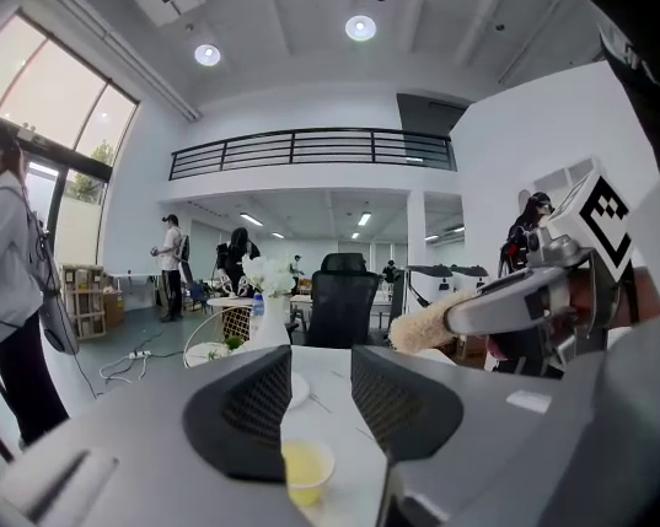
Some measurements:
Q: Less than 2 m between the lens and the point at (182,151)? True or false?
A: false
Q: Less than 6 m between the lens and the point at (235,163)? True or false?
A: true
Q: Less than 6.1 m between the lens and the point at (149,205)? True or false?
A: true
